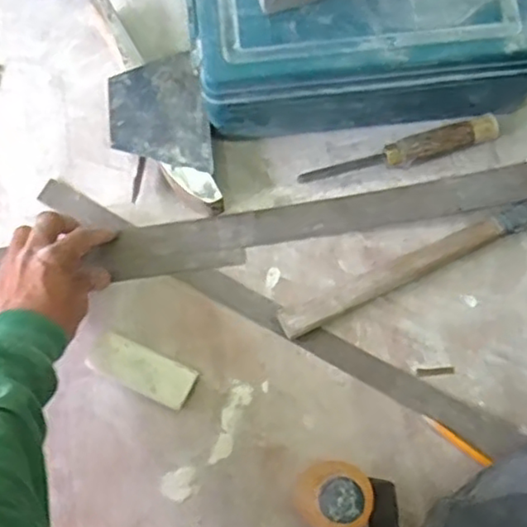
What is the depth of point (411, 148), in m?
0.660
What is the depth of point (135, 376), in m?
0.617
